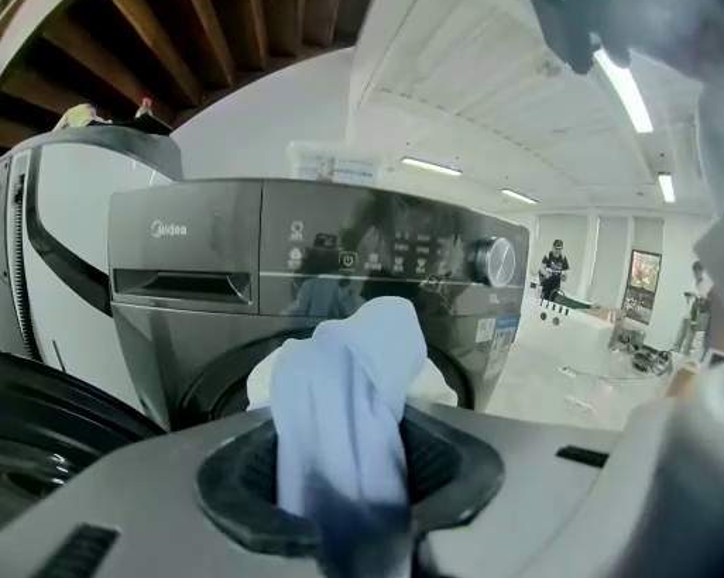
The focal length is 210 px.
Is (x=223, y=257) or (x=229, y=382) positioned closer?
(x=223, y=257)

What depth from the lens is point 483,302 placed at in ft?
0.896

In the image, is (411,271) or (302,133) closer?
(411,271)

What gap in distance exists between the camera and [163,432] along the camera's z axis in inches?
7.43

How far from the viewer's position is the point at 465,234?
0.245 meters

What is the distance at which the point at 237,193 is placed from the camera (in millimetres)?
175

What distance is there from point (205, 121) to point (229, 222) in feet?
5.979

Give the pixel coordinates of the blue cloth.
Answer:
[346, 403]

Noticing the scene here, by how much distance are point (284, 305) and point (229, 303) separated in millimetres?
58

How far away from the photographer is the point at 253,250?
0.188 metres

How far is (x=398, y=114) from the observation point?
2152 mm

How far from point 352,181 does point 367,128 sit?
3274 mm

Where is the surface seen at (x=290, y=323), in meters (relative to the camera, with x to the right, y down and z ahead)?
(-0.074, 0.036, 0.210)

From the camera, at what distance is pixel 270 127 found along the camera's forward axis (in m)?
1.284

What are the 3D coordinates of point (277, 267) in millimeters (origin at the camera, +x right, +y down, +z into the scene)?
(-82, -21, 196)

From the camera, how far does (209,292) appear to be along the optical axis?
0.186 metres

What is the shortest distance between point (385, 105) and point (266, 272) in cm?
281.5

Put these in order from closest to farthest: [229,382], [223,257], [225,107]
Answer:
[223,257]
[229,382]
[225,107]
